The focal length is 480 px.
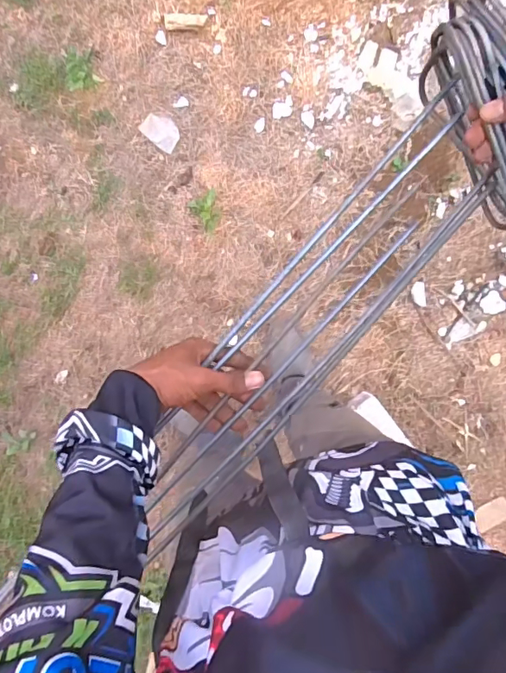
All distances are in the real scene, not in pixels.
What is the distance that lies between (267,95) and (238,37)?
13.6 centimetres

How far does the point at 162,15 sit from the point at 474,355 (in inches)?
43.75

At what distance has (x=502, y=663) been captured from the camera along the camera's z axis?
22.2 centimetres

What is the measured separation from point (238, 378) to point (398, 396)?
3.036 feet

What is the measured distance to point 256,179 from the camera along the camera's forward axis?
1.15m

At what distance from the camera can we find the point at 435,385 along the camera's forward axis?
49.97 inches

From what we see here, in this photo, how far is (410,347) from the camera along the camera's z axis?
1254 millimetres

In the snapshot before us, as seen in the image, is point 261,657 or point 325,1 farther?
point 325,1

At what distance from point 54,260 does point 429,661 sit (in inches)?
46.56

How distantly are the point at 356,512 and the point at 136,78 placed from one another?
1103 millimetres

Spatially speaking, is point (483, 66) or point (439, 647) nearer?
point (439, 647)

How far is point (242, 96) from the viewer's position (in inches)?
44.06

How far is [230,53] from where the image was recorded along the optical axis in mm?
1100

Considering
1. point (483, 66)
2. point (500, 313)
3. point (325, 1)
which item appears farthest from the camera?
point (500, 313)

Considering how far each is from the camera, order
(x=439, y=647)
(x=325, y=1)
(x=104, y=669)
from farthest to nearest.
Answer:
(x=325, y=1)
(x=104, y=669)
(x=439, y=647)

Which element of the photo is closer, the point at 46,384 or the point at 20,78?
the point at 20,78

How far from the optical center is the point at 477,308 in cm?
124.9

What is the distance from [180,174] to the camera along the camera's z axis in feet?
3.86

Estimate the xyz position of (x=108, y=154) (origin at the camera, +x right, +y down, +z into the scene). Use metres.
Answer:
(-0.349, -0.440, 1.165)

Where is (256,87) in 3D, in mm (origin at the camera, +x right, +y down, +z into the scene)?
(9, -573, 1110)

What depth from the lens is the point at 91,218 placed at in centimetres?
119.5

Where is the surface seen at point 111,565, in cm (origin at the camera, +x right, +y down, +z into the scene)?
(-9.5, 15.5, 32.7)

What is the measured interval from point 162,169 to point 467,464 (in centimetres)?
108.9
